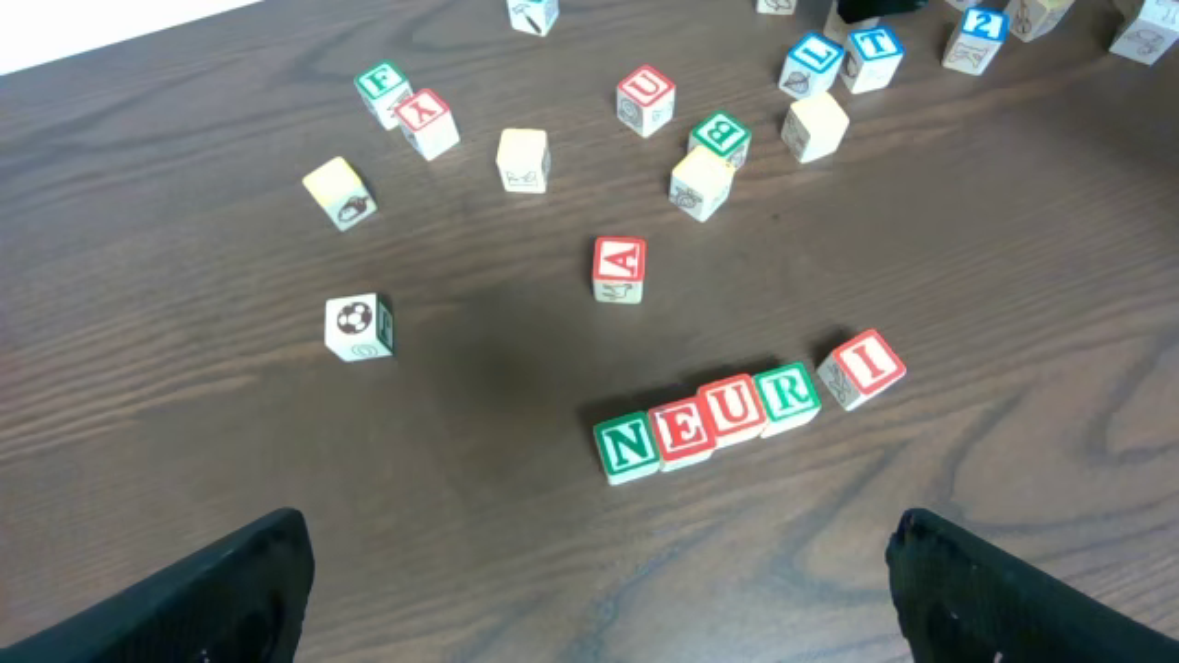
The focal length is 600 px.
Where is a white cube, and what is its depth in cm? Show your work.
Pixel: (817, 122)
Opposite edges: (801, 100), (827, 153)
Size in pixels = √((827 − 801)² + (153 − 100)²) = 59 px
Real size ≈ 4.0 cm
Distance from the camera = focal length × real size ÷ size in pixels = 600 × 4.0 ÷ 59 = 40.7 cm
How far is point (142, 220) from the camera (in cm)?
42.1
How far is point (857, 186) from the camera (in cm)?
40.7
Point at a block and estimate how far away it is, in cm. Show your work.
Pixel: (861, 369)
Opposite edges: (831, 392), (889, 347)
Size in pixels = √((889 − 831)² + (392 − 347)²) = 73 px
Real size ≈ 4.0 cm
Distance from the camera = focal length × real size ÷ size in pixels = 600 × 4.0 ÷ 73 = 32.9 cm
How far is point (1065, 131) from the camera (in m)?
0.419
